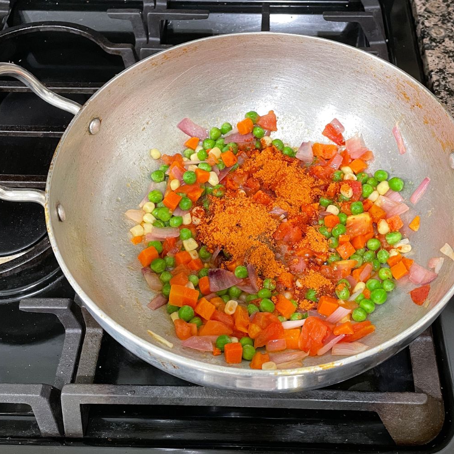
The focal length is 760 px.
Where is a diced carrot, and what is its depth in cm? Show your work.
Position in the image: (214, 328)
Endpoints: (199, 328), (232, 329)
Span in the image = sqrt((232 - 199)^2 + (329 - 328)^2) = 33 px
Real span ≈ 2.5 cm
Distance from the camera = focal length * real span / span in the image = 760 * 2.5 / 33 = 57.6 cm
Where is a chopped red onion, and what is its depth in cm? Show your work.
Position in the image: (348, 348)
Endpoints: (331, 350), (368, 347)
Span in the image = sqrt((368 - 331)^2 + (350 - 347)^2) = 37 px
Real span ≈ 2.6 cm
Distance from the camera = focal length * real span / span in the image = 760 * 2.6 / 37 = 53.4 cm
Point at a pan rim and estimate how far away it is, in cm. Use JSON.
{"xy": [247, 372], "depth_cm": 46.0}
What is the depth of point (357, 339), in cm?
56.0
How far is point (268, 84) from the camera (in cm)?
68.5
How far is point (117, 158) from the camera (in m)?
0.647
